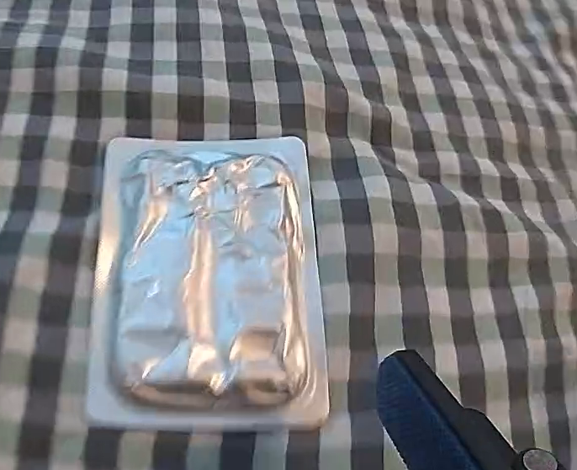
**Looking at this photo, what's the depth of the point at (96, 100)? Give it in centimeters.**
17.6 centimeters

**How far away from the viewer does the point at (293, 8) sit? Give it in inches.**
8.7 inches

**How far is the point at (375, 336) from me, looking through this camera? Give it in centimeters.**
15.8 centimeters

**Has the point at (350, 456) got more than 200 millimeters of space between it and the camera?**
no

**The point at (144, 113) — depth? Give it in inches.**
7.0 inches

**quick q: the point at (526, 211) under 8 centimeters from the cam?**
no

